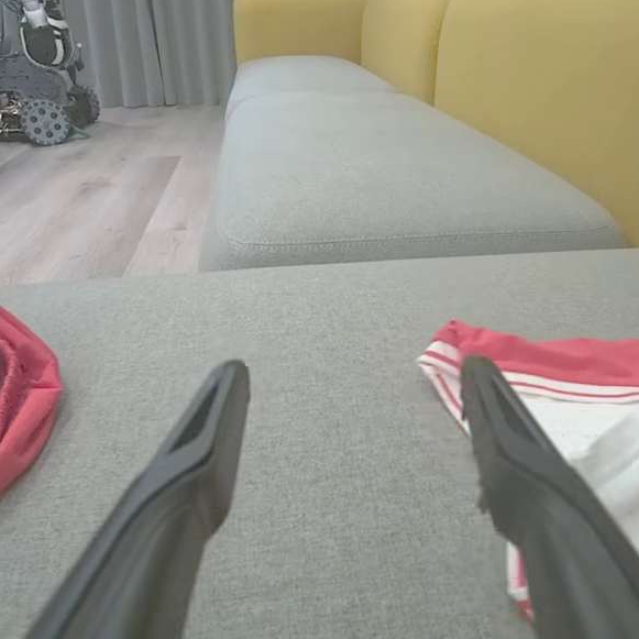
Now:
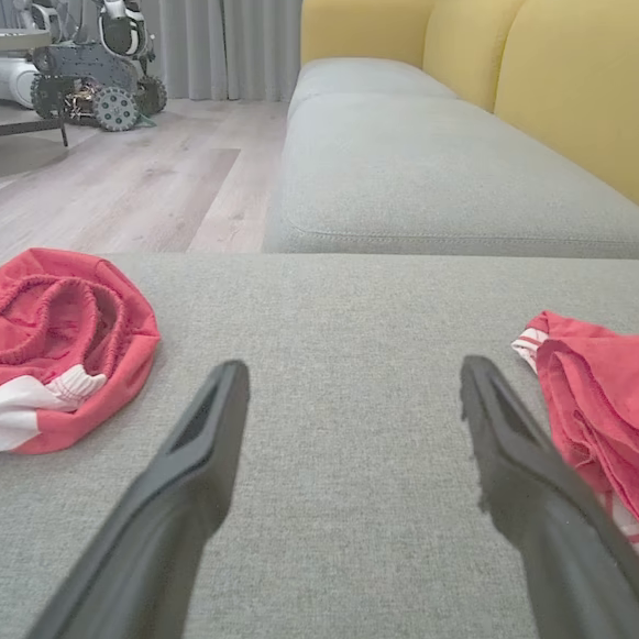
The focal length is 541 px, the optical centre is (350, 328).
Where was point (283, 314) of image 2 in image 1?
[208, 345]
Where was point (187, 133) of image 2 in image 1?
[123, 143]
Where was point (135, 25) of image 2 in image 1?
[59, 34]
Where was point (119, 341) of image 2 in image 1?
[10, 399]
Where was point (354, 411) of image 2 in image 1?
[287, 458]
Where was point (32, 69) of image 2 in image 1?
out of view
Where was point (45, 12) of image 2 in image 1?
out of view
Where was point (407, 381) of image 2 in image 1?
[347, 414]
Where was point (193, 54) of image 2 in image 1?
[124, 60]
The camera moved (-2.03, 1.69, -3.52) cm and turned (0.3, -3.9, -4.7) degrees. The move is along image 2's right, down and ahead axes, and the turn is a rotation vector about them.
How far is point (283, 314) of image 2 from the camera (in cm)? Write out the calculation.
In image 1: (208, 345)
Lens distortion: small
Corrected for the turn = (208, 345) rotated by (-0.3, 3.9, 4.7) degrees = (246, 338)
Disparity in x = 246 - 283 = -37 px
Pixels from centre = 246 - 350 = -104 px
Depth = (focal length * move right - pixels from centre * move ahead) / disparity = (541 * (-2.03) - (-104) * (-3.52)) / (-37) = (-1098.23 - 366.08) / (-37) = -1464.31 / (-37) = 39.6 cm
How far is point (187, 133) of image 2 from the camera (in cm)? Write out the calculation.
In image 1: (123, 143)
Lens distortion: small
Corrected for the turn = (123, 143) rotated by (-0.3, 3.9, 4.7) degrees = (181, 135)
Disparity in x = 181 - 187 = -6 px, too small to triangulate
Depth by eye: about 262.5 cm
